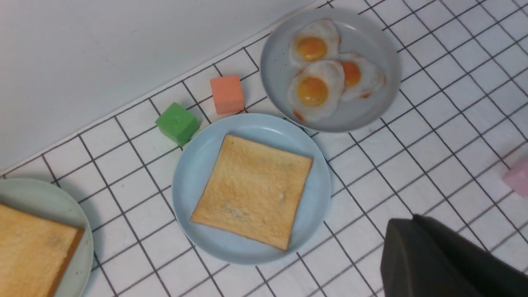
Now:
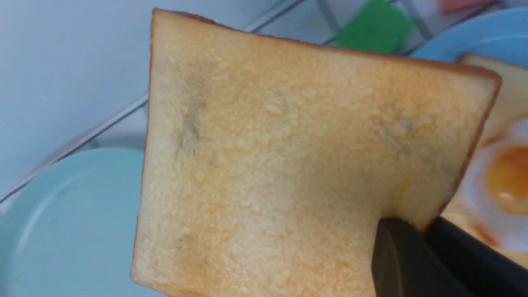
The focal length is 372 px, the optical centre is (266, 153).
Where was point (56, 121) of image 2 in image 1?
out of view
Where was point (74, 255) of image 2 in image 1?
out of view
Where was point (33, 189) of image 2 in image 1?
out of view
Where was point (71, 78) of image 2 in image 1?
out of view
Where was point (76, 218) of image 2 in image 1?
out of view
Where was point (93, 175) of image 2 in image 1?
out of view
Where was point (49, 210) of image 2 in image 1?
out of view
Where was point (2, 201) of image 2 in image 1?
out of view
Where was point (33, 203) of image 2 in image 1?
out of view
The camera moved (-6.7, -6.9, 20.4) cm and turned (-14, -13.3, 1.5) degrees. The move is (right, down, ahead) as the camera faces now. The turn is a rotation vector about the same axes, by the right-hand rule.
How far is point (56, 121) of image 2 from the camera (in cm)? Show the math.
In image 1: out of view, so can't triangulate
Depth ≈ 29.1 cm
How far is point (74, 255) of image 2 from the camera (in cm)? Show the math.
In image 1: out of view, so can't triangulate
Depth ≈ 28.4 cm
